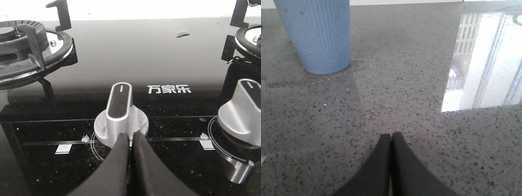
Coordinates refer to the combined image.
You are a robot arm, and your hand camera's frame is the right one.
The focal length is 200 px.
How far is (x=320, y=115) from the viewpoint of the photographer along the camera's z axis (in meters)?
0.18

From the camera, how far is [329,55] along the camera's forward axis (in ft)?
0.72

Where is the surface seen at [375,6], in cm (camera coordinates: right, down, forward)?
(-4.3, -21.5, 49.4)

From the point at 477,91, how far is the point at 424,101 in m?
0.06

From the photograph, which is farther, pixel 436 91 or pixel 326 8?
pixel 436 91

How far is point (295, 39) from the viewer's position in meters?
0.21

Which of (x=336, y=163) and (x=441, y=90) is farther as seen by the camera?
(x=441, y=90)

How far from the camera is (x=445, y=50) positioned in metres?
0.30

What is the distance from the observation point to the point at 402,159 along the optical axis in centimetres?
8.4

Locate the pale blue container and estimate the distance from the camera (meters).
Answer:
[318,34], 0.200 meters

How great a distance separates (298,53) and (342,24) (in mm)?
62

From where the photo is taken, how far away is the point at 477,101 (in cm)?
20.2

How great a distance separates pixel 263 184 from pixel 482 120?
0.577ft

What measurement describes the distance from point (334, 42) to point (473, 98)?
0.16 metres

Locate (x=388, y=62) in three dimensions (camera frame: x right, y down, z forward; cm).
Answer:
(-0.6, -4.1, 26.5)

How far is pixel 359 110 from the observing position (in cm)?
19.0

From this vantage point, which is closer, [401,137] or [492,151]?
[401,137]

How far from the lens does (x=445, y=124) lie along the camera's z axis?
0.578 feet
